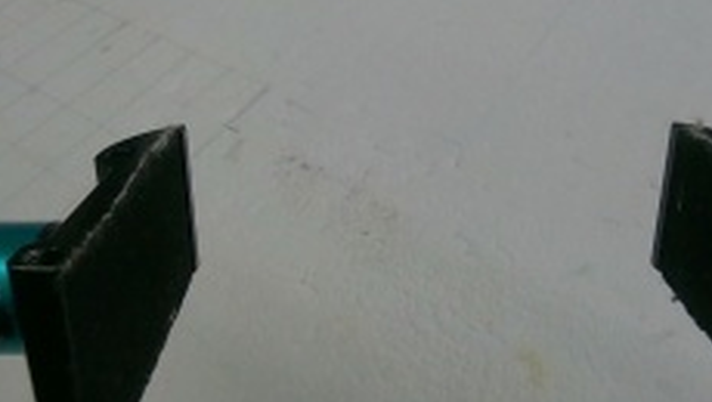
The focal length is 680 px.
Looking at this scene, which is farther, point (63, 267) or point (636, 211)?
point (636, 211)

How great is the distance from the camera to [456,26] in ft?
0.867

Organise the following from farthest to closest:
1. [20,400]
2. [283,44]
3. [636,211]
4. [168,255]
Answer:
[283,44], [636,211], [20,400], [168,255]

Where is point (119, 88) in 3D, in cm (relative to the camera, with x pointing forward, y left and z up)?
(25.1, 8.9, 4.3)

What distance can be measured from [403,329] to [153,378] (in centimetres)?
6.7

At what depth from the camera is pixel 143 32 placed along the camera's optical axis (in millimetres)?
272

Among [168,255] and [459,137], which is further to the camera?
[459,137]

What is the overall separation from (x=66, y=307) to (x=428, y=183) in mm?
157

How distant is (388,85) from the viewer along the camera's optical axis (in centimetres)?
24.5

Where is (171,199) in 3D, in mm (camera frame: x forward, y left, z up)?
(97, 26, 0)

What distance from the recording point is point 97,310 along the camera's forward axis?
7.4cm

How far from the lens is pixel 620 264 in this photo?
193mm

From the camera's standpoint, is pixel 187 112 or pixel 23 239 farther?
pixel 187 112

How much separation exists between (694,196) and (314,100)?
165mm

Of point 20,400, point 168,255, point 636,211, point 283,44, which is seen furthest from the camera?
point 283,44

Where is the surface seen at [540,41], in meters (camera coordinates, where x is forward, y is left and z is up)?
(0.257, -0.071, 0.062)

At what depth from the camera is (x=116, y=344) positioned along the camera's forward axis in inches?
3.06

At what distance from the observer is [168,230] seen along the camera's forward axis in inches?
3.71

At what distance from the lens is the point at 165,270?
93 mm

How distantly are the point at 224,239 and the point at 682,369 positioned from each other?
0.130 metres

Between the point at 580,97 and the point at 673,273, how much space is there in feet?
0.483

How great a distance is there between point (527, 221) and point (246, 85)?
0.114 metres

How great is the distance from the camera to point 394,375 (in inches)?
6.95
